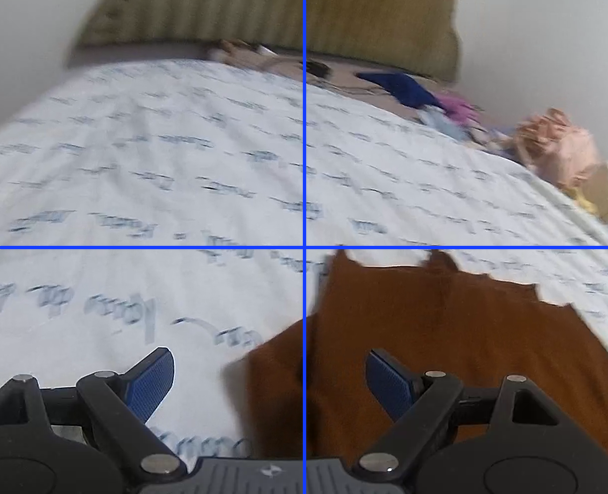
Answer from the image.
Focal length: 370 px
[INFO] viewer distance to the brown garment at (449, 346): 24.7 centimetres
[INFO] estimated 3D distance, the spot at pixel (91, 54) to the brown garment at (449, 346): 98.3 centimetres
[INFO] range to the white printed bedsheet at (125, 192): 24.3 centimetres
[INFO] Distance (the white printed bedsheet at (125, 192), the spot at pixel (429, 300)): 23.7 centimetres
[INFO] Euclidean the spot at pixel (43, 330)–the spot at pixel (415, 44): 188.7 centimetres
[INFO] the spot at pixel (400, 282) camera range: 27.5 centimetres
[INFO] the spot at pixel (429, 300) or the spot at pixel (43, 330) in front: the spot at pixel (43, 330)
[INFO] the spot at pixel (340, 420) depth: 17.3 centimetres
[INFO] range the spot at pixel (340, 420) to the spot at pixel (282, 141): 29.5 centimetres
